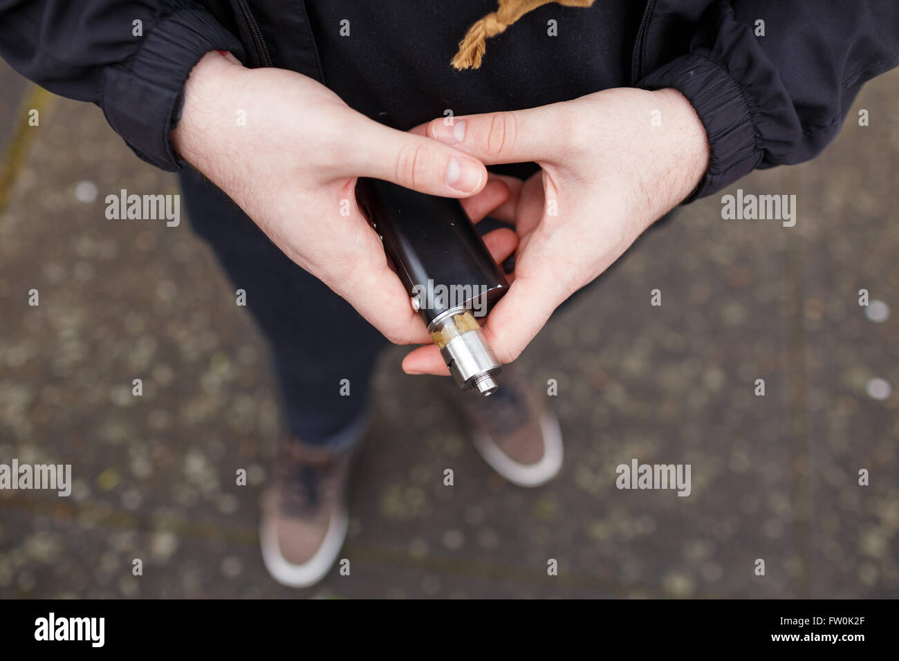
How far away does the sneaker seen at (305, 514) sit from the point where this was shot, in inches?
46.8 inches
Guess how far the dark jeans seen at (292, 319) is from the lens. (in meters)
0.946 meters
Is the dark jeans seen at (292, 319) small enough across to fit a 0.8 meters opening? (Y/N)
Y
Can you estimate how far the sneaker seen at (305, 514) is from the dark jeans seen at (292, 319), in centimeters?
37.0 centimeters
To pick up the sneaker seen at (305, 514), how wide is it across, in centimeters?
12.4 centimeters
